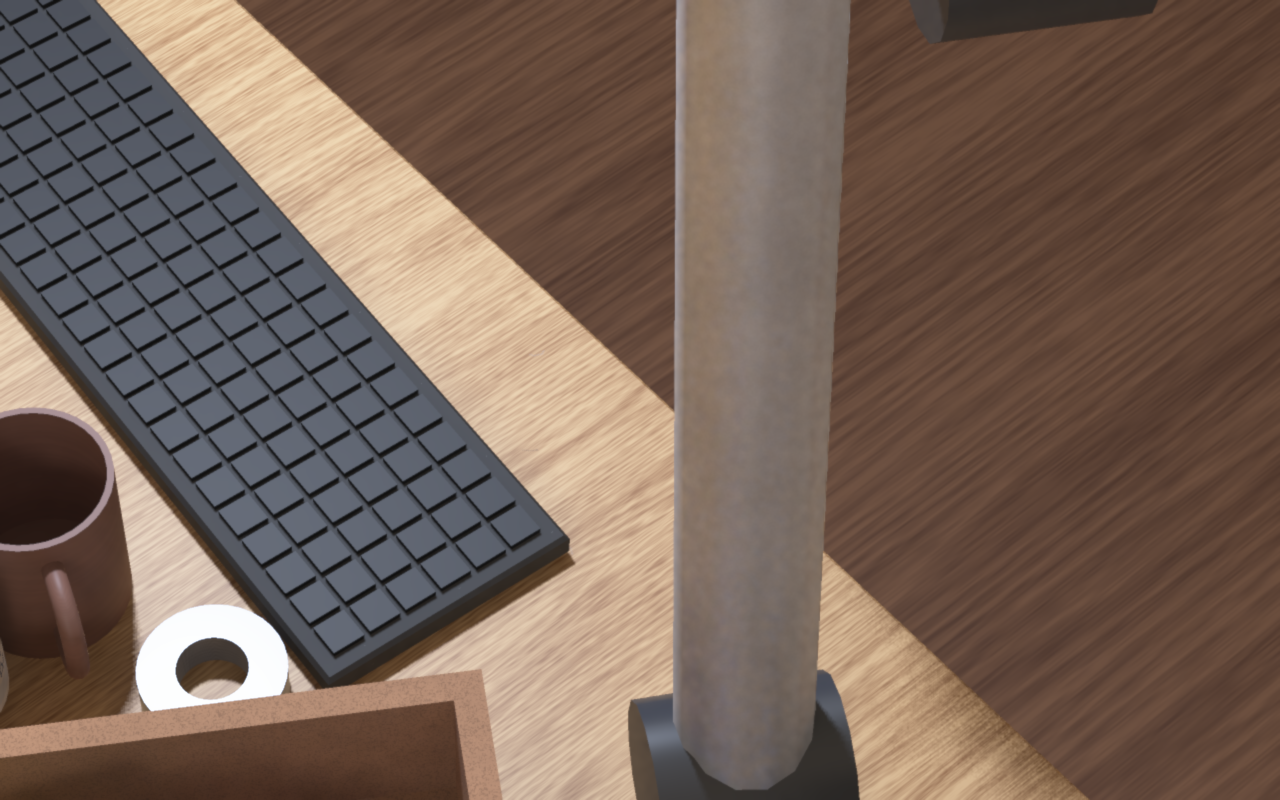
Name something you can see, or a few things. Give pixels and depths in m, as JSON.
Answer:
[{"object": "mug", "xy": [70, 569], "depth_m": 1.432}]

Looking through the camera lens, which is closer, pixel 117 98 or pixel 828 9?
pixel 828 9

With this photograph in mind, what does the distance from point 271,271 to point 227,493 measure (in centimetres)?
12.9

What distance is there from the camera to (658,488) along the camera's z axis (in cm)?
154.3

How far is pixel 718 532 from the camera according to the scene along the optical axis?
1201 mm

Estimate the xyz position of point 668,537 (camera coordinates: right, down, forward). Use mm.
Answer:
(13, 62, 1527)

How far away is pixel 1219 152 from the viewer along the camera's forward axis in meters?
2.673

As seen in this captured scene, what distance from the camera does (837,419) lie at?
2508 millimetres

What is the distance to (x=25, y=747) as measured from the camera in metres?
1.367

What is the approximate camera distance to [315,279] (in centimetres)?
158.6

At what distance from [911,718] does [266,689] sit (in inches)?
11.06

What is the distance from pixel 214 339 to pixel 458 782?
265 mm

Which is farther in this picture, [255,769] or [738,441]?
[255,769]

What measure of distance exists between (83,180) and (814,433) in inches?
22.10

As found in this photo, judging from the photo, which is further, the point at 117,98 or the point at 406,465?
the point at 117,98

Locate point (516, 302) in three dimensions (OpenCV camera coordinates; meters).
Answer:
(-0.059, -0.046, 1.603)

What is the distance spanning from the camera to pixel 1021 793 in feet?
4.774

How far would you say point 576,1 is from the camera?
274.7 centimetres
